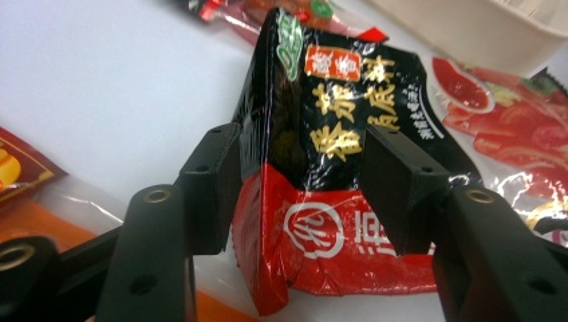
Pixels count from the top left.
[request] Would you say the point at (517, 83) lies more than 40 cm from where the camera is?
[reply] Nope
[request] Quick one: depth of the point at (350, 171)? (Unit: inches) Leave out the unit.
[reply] 5.3
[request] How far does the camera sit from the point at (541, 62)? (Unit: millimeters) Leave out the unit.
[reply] 190
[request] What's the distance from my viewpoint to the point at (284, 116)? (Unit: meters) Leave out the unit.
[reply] 0.131
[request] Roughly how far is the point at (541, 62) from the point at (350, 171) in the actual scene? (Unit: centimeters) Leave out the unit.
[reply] 16.6
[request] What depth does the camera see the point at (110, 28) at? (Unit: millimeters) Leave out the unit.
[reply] 185
